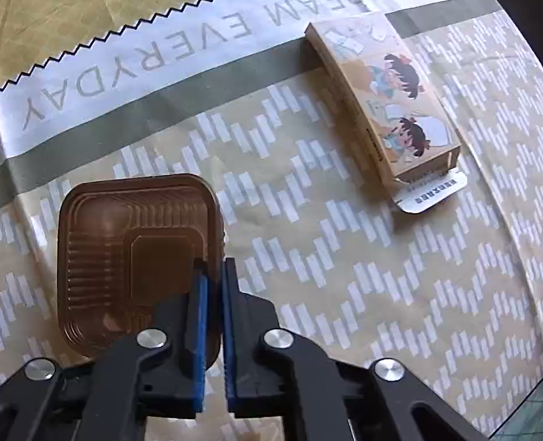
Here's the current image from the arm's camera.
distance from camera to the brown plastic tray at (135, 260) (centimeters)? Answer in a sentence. Relative to the camera, the brown plastic tray at (135, 260) sits at a depth of 12.6 centimeters.
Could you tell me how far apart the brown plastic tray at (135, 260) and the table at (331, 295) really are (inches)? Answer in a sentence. The distance from the brown plastic tray at (135, 260) to the table at (331, 295) is 3.7 inches.
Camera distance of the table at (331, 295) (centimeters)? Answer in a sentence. Along the camera's viewing axis, the table at (331, 295) is 17.1 centimeters out.
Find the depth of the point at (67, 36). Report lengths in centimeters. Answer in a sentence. The camera is separated from the point at (67, 36) by 16.5 centimeters.
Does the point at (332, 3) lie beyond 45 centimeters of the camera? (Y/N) N.
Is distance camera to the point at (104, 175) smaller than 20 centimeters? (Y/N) Y.
